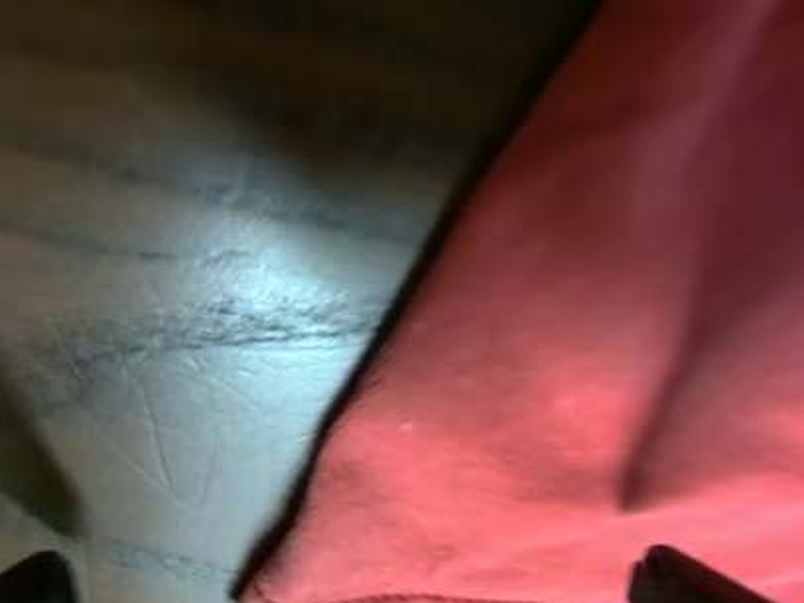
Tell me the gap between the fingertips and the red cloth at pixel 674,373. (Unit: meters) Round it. 0.06
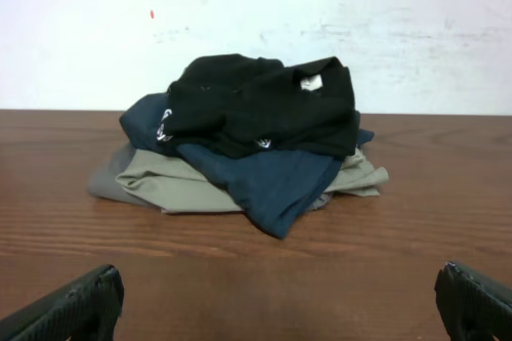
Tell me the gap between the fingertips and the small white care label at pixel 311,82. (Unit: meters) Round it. 0.36
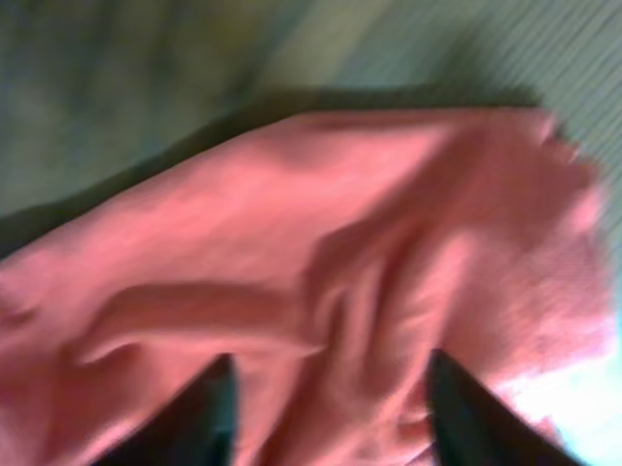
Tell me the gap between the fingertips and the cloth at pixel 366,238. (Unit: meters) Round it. 0.06
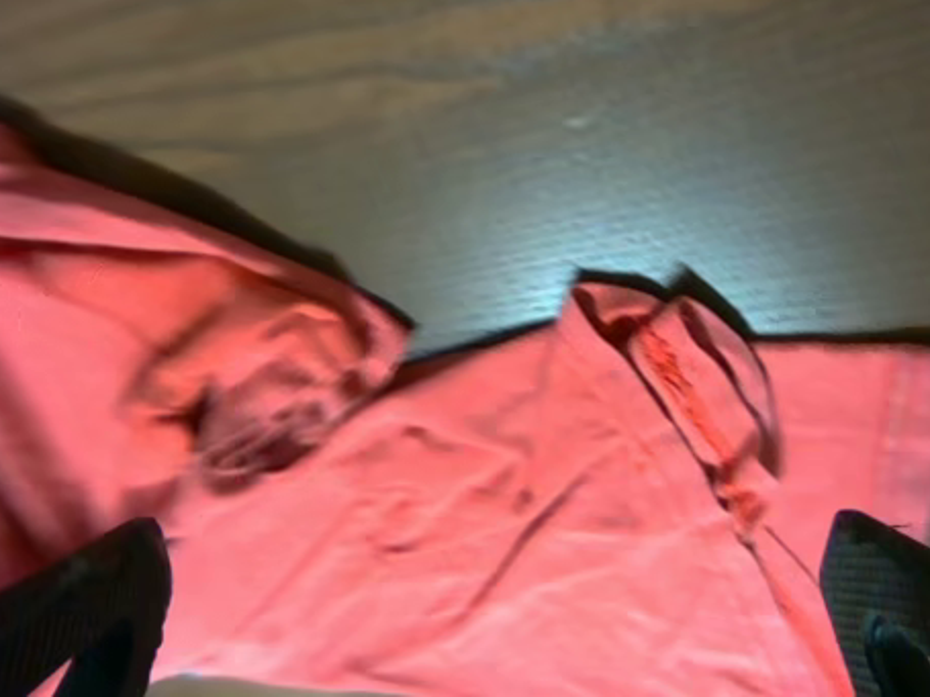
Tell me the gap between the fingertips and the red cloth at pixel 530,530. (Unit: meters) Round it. 0.18
